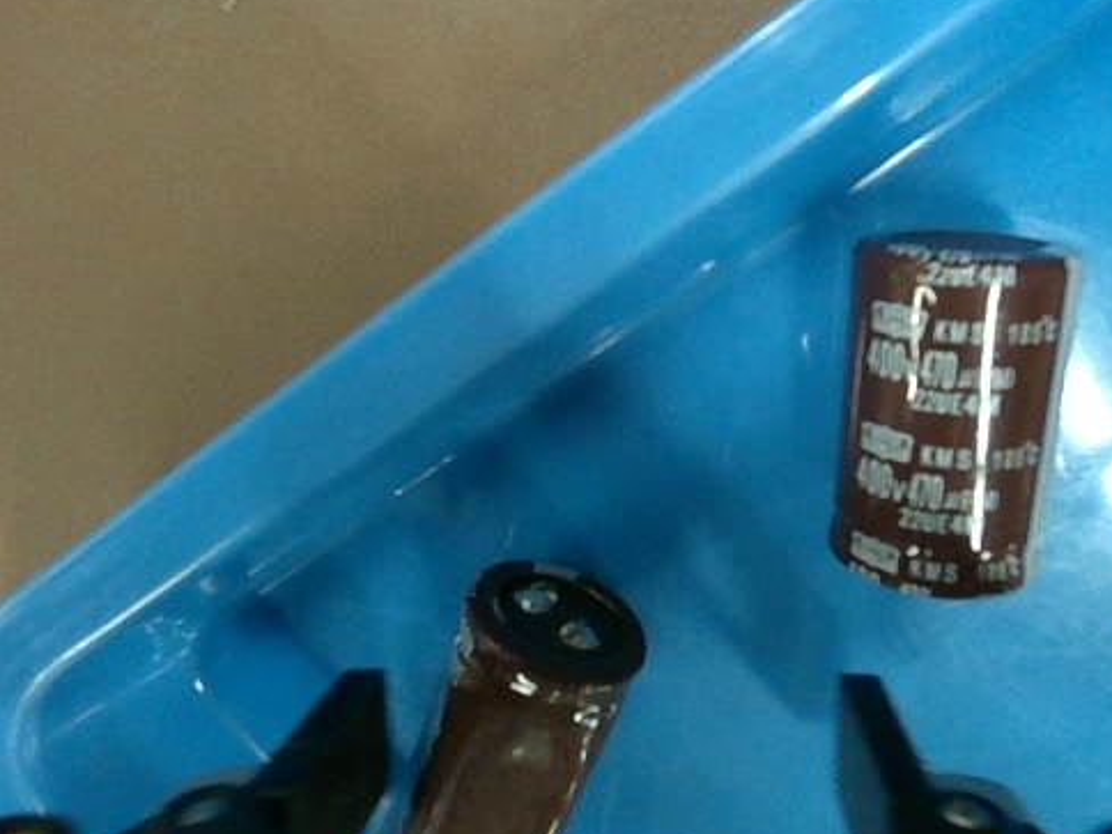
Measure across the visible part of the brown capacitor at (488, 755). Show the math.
Physical size ≈ 2.3 cm
Opposite edges: (436, 737), (581, 789)
Size in the image = √((581 − 436)² + (789 − 737)²) = 154 px
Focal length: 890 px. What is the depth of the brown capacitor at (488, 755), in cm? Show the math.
Depth = focal length × physical size ÷ size in the image = 890 × 2.3 ÷ 154 = 13.3 cm
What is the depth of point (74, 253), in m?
0.143
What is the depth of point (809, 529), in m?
0.147
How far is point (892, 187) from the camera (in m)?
0.130
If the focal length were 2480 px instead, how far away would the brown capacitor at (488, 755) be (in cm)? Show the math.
Depth = focal length × physical size ÷ size in the image = 2480 × 2.3 ÷ 154 = 37.0 cm
